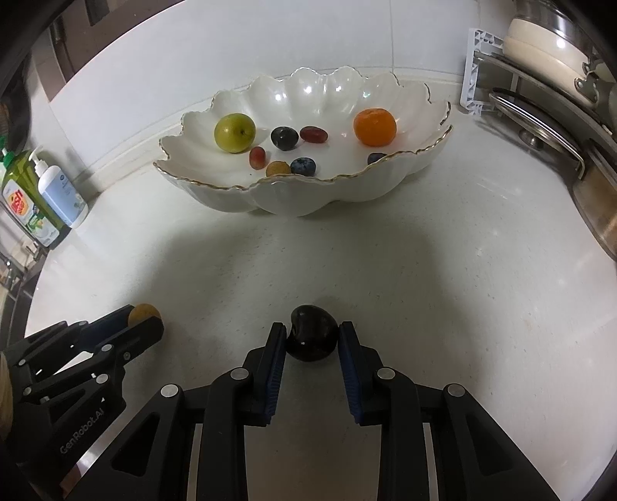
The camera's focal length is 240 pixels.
**Say the depth of the point at (269,198). (in cm) Reply in plain English.**
The camera is separated from the point at (269,198) by 12.8 cm.

**Say the depth of the point at (226,119). (in cm) Reply in plain English.**
The camera is separated from the point at (226,119) by 21.4 cm.

**Say the depth of the point at (176,330). (in cm) Reply in plain English.**
The camera is separated from the point at (176,330) by 14.9 cm.

**Say the depth of the point at (169,178). (in cm) Reply in plain English.**
The camera is separated from the point at (169,178) by 14.5 cm.

**Say the depth of the point at (287,173). (in cm) Reply in plain English.**
The camera is separated from the point at (287,173) by 19.0 cm.

**Say the depth of the point at (259,389). (in cm) Reply in plain English.**
The camera is separated from the point at (259,389) by 7.3 cm.

